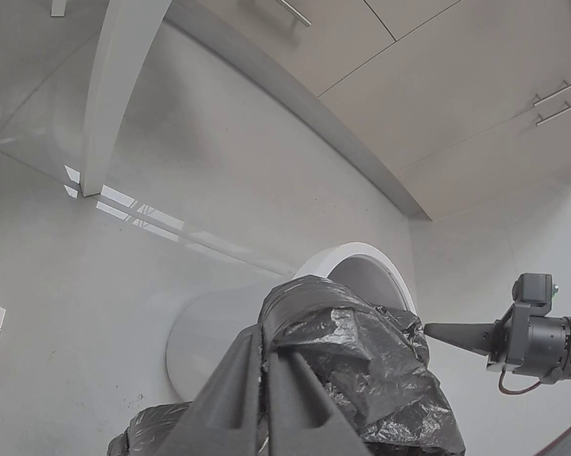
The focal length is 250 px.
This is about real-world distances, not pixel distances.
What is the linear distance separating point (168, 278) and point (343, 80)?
0.541 metres

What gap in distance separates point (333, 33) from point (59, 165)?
0.535m

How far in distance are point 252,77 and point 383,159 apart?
0.458m

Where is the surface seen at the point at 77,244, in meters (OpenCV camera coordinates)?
(-0.256, 0.026, 0.251)

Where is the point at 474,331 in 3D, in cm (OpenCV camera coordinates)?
(17.6, 9.9, 19.8)

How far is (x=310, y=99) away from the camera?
62.6cm

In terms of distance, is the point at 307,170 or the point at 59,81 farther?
the point at 307,170

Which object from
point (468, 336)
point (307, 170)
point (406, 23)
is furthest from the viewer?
point (307, 170)

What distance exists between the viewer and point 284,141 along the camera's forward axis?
610 mm

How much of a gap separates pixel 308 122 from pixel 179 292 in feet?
1.956

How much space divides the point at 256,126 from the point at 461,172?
0.681 meters

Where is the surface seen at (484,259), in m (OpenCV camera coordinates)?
(0.745, 0.131, 0.815)

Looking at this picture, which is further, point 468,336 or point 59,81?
point 59,81

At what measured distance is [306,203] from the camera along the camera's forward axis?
60.0 cm

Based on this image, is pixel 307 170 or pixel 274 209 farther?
pixel 307 170

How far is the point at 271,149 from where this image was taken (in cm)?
56.2

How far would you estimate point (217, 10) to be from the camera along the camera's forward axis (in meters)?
0.379

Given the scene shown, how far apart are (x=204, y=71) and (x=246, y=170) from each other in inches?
9.94

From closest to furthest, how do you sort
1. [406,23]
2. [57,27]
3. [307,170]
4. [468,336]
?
[468,336]
[57,27]
[406,23]
[307,170]

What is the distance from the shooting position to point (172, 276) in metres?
0.334

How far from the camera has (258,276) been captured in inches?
17.60

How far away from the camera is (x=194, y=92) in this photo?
442 mm

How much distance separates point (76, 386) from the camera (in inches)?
8.13
